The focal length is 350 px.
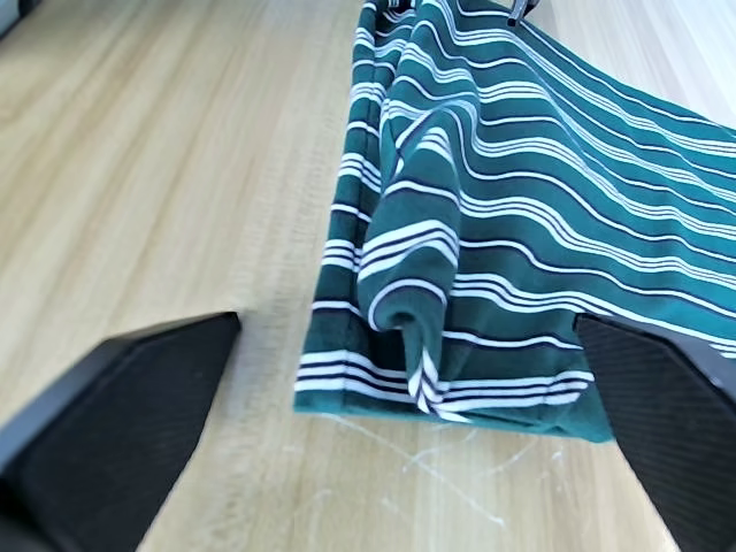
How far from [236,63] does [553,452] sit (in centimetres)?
18.8

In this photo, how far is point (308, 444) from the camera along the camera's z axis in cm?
9.4

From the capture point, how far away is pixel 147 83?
0.428 ft

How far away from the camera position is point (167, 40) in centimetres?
14.1

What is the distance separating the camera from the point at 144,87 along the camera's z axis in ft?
0.425

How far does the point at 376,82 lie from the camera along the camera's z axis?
151 mm

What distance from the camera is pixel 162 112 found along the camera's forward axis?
0.127m

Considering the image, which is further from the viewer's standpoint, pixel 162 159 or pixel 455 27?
pixel 455 27

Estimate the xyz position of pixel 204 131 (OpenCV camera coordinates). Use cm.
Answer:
(-6.3, -6.0, 12.8)

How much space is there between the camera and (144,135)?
122mm

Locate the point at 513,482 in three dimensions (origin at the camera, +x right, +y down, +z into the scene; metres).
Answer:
(0.042, 0.056, 0.105)

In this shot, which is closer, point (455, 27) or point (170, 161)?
point (170, 161)

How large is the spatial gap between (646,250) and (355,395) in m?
0.149

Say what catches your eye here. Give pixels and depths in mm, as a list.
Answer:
- hem (450, 396): 102 mm

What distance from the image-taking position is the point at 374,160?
0.134 meters

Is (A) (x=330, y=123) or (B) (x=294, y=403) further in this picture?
(A) (x=330, y=123)

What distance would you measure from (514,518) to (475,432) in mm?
25

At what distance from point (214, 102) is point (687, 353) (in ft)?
0.531
